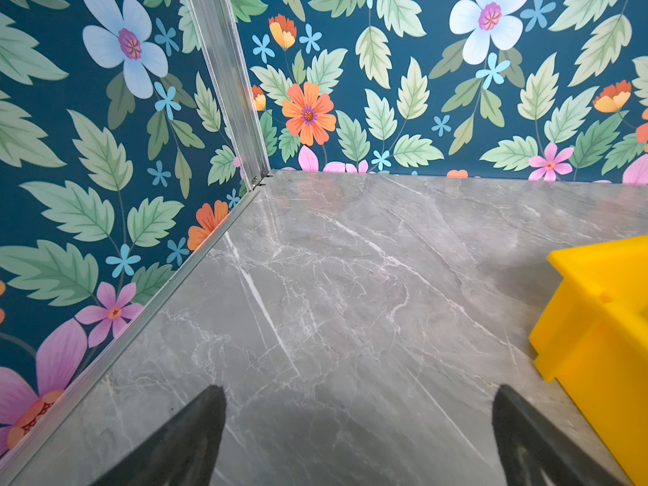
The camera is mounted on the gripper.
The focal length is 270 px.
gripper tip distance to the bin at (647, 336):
0.13 metres
